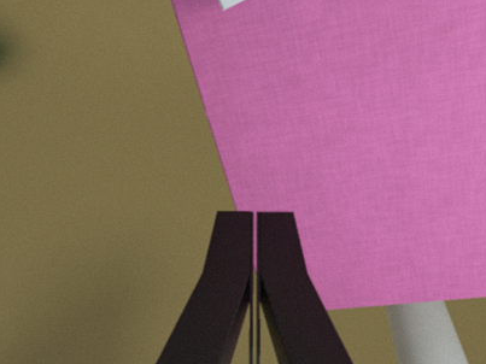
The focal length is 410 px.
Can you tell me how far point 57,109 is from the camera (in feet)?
4.45

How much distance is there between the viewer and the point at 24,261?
5.654ft

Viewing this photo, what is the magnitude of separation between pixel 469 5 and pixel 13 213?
5.589ft

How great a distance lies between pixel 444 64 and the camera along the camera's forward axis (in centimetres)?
30.3

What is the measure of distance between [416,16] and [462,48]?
0.139 feet

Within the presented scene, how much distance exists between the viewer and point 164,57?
121.8cm

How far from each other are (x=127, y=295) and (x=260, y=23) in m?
1.63

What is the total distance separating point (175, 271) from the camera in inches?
64.23

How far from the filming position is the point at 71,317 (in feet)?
6.09

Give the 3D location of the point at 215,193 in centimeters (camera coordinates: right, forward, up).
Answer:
(-9.6, 142.7, -3.9)

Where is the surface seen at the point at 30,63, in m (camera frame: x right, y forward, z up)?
(-0.669, 1.290, 0.375)

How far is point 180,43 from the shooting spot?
46.93 inches

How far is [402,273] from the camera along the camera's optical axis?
40.1 centimetres

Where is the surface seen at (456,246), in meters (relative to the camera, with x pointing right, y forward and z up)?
(0.198, 0.378, -0.060)

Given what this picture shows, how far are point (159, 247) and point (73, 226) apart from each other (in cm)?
34.7

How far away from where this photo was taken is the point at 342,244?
1.296 ft

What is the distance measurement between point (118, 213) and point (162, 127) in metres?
0.40
